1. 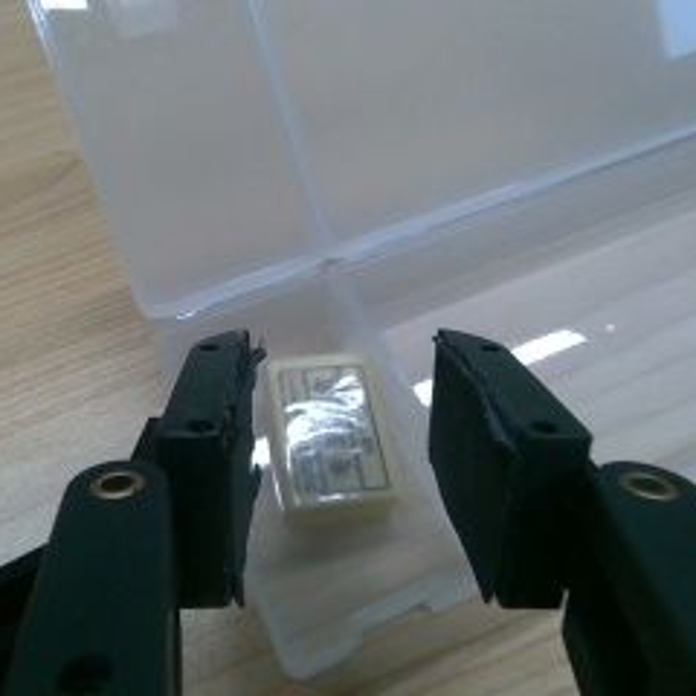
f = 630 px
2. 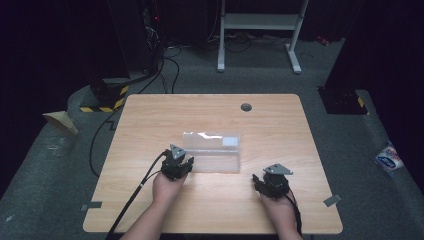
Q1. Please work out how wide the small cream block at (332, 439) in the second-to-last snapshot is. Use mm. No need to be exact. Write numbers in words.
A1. twenty millimetres

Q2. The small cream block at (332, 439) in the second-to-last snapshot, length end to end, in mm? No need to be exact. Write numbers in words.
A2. thirty-one millimetres

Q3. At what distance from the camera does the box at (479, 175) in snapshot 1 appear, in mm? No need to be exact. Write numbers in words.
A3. one hundred forty-nine millimetres

